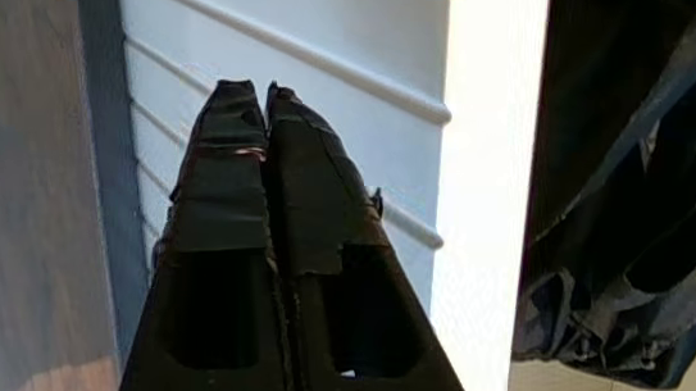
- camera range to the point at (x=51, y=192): 538mm
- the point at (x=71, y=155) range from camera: 536mm
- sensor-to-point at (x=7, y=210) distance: 524mm
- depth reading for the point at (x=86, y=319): 592mm
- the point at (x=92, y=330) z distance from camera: 598mm
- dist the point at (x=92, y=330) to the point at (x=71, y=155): 142mm
